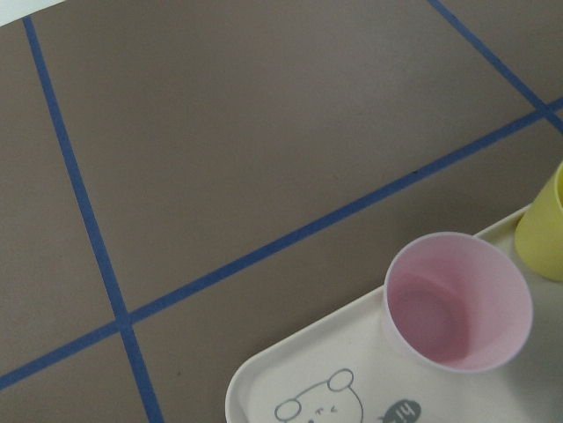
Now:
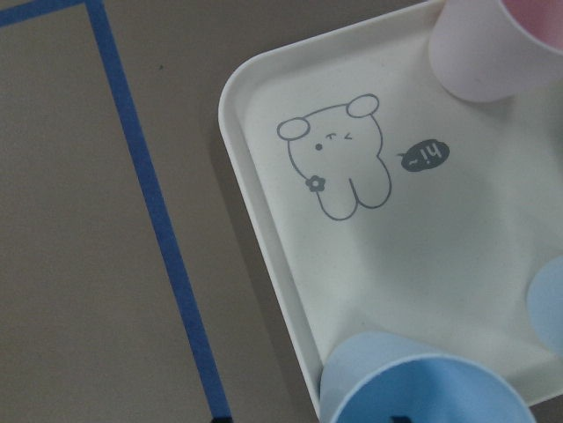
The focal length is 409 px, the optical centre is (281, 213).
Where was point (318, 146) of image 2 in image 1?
[310, 422]
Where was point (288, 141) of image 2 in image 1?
[285, 421]
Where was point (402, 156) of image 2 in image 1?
[382, 419]
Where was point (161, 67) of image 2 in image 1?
[179, 373]
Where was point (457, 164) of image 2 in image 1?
[430, 419]
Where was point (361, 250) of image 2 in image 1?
out of view
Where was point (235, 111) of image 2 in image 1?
[239, 404]
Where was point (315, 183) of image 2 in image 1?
out of view
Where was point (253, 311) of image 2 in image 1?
out of view
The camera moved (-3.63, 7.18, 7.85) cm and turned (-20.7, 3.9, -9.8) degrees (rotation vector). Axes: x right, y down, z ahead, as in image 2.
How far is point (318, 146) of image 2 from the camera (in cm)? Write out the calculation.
Same point in image 1: (310, 422)
Lens distortion: small
Without the rotation = (310, 422) rotated by (20.7, -3.9, 9.8) degrees = (260, 259)
Disparity in y = 259 - 146 = 113 px
Pixels from centre = 259 - 213 = 46 px
Depth = (focal length × move down - pixels from centre × move ahead) / disparity = (409 × 7.18 - 46 × 7.85) / 113 = (2936.62 - 361.1) / 113 = 2575.52 / 113 = 22.8 cm
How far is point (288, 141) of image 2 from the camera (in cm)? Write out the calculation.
Same point in image 1: (285, 421)
Lens distortion: small
Without the rotation = (285, 421) rotated by (20.7, -3.9, 9.8) degrees = (238, 255)
Disparity in y = 255 - 141 = 114 px
Pixels from centre = 255 - 213 = 42 px
Depth = (focal length × move down - pixels from centre × move ahead) / disparity = (409 × 7.18 - 42 × 7.85) / 114 = (2936.62 - 329.7) / 114 = 2606.92 / 114 = 22.9 cm
